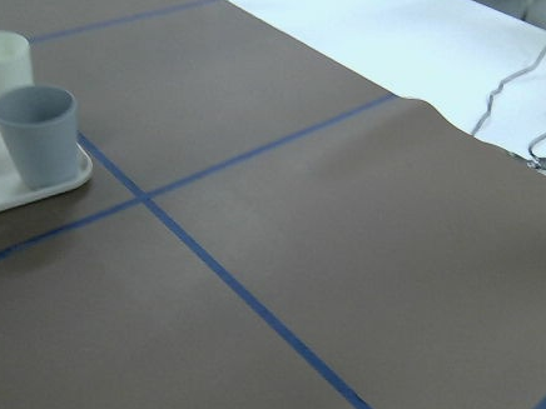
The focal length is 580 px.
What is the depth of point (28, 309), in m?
0.481
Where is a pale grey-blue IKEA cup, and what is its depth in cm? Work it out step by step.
Pixel: (35, 108)
Opposite edges: (28, 86), (56, 182)
Size in the image = √((56 − 28)² + (182 − 86)²) = 100 px
Physical size ≈ 9.8 cm
Distance from the camera = focal length × physical size / size in the image = 580 × 9.8 / 100 = 56.8 cm
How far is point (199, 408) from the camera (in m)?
0.425
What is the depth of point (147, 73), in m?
0.787
